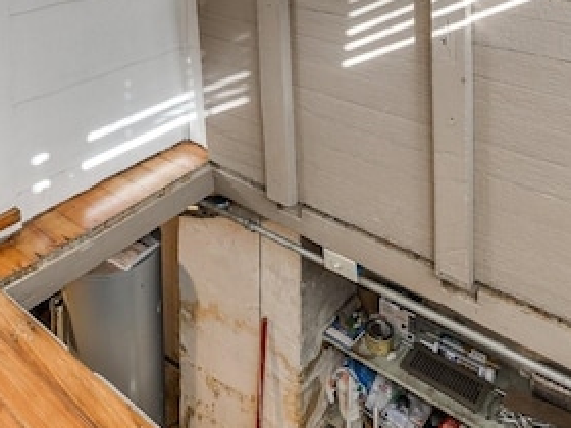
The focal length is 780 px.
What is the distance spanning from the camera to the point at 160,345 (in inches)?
127

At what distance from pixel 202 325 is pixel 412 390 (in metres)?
0.83

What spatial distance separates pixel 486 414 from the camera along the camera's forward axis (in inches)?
103

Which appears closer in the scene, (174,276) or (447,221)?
(447,221)

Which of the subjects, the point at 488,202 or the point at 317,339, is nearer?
the point at 488,202

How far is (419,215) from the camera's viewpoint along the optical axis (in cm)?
205

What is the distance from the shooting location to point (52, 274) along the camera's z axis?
2055 mm

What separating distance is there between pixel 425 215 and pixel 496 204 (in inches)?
9.2

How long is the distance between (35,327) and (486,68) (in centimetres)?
116

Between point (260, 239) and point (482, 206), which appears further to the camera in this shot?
point (260, 239)

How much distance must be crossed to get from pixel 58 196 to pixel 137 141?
373mm

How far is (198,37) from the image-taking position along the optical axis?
2483 millimetres

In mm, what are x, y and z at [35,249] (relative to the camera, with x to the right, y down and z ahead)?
(-658, 91, 2048)

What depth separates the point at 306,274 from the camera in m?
2.67

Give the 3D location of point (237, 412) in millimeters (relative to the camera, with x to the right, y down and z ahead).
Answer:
(-184, 740, 3048)

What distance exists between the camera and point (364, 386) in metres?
2.95

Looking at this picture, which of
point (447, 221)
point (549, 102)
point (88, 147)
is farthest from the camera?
point (88, 147)

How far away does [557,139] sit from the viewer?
167 cm

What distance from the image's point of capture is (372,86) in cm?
198

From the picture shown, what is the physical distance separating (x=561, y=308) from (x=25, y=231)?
1378 millimetres

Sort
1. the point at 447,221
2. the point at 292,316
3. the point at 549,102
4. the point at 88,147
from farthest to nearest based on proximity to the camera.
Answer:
the point at 292,316 > the point at 88,147 > the point at 447,221 > the point at 549,102

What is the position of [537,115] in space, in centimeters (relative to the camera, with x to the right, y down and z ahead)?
(54, -21, 168)

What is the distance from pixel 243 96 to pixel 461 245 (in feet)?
2.66
